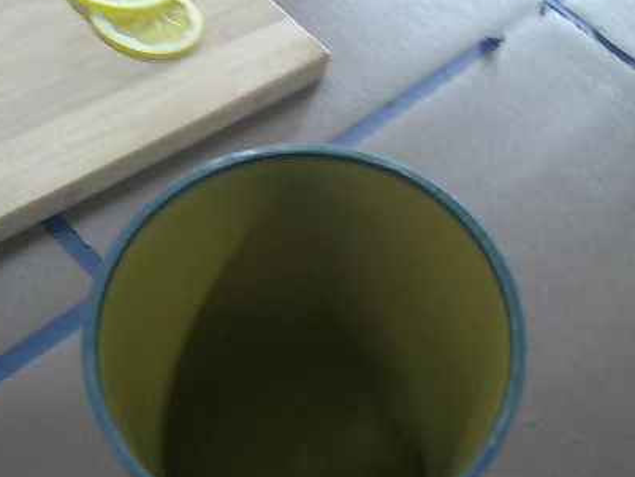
* **lens-to-point [171, 30] distance:** 15 in
* **point [429, 110] camera depth:** 17 in
* **distance from camera to point [178, 154]:** 15 in
* **depth at point [244, 38]:** 16 in
